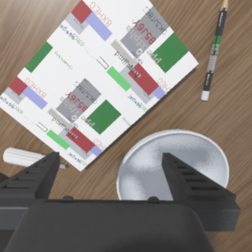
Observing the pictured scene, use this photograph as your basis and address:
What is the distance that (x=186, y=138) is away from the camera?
35.2 cm

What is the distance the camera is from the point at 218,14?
30.7 cm

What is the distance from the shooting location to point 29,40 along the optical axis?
0.955ft

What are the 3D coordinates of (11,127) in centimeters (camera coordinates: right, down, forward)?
(-18.5, 0.3, 33.2)

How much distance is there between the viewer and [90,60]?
283 millimetres

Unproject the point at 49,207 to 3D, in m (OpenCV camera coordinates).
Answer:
(-0.028, 0.030, 0.075)

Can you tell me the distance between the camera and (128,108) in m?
0.313

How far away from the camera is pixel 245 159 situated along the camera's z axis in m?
0.397

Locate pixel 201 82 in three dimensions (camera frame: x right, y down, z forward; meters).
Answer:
(0.115, -0.067, 0.338)

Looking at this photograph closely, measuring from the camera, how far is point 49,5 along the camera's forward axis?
279 millimetres

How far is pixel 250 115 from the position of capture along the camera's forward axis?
36.7 centimetres

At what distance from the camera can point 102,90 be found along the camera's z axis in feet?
0.983
